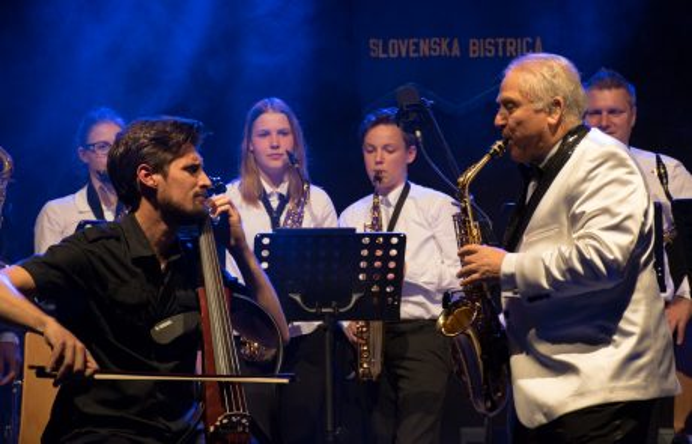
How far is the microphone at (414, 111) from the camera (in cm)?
696.5
